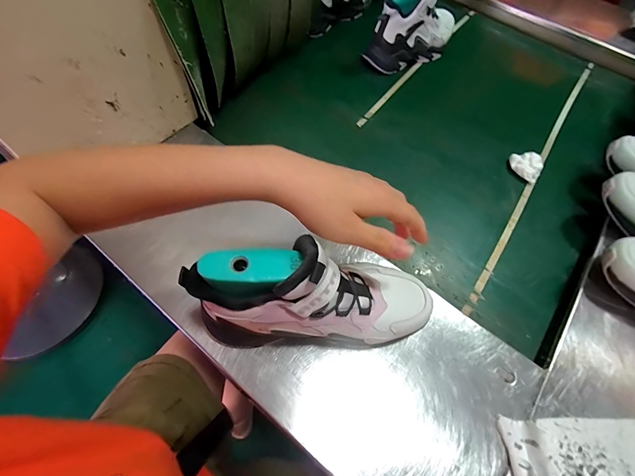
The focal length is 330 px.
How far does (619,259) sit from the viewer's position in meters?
0.407

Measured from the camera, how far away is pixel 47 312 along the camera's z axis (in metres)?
1.063

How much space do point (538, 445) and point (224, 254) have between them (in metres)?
0.359

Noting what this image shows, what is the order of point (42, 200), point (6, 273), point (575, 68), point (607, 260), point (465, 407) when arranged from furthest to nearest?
point (575, 68)
point (607, 260)
point (465, 407)
point (42, 200)
point (6, 273)

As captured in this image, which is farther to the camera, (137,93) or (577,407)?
(137,93)

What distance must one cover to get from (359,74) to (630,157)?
47.2 cm

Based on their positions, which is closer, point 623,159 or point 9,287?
point 9,287

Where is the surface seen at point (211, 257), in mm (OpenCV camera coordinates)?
(-88, 17, 272)

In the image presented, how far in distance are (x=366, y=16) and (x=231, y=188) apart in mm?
774

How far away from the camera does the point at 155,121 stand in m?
0.493

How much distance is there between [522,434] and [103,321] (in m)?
1.201

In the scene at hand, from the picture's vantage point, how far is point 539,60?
815 millimetres

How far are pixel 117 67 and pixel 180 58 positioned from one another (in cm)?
7.7

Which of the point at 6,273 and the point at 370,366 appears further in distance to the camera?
the point at 370,366

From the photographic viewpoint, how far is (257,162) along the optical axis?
0.254m

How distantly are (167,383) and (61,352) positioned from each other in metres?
0.770

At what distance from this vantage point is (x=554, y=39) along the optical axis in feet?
2.756

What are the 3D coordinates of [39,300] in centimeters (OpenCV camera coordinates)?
(-86.3, 19.5, 101.6)

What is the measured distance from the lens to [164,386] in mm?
510

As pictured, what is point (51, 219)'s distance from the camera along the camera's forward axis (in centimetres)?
24.5

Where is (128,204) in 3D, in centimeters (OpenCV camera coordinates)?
(-14.9, -2.6, 25.8)

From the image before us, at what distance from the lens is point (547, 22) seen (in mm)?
875

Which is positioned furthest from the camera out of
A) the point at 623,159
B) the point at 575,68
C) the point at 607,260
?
the point at 575,68
